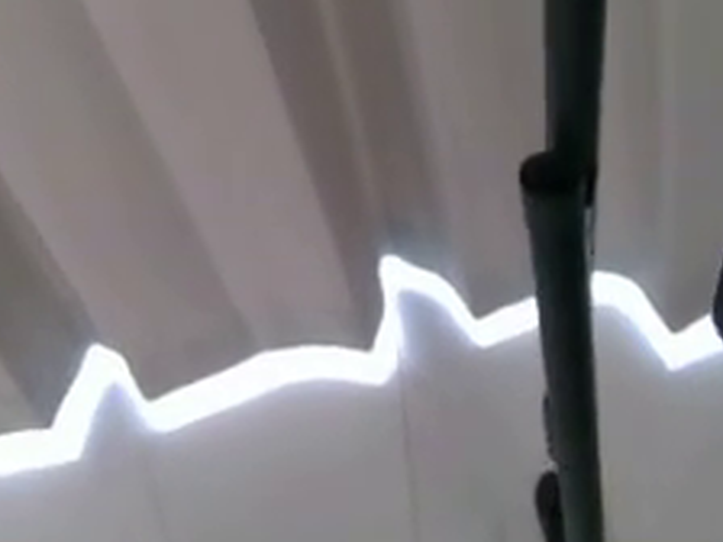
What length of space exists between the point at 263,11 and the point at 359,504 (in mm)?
528

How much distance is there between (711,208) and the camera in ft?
3.566

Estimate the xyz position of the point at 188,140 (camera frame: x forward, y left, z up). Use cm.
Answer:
(95.0, 16.1, 12.0)

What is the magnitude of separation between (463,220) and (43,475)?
55.8 cm

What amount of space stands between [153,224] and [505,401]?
1.385 ft

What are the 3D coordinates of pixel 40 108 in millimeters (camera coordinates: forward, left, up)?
(895, 284, 144)

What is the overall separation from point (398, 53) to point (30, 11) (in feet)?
1.063

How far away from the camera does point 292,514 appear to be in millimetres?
1111

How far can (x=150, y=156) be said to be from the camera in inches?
37.99

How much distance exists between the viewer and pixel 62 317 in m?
1.146

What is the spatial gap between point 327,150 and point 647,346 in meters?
0.416

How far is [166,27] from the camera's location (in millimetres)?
847

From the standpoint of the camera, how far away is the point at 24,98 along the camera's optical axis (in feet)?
2.894

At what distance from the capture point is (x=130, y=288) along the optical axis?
1100 millimetres

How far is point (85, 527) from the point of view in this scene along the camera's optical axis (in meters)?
1.133

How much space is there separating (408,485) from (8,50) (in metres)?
0.597

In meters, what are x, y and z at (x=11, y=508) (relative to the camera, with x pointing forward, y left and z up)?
(1.159, 0.403, -0.273)

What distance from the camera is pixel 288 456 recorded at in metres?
1.147
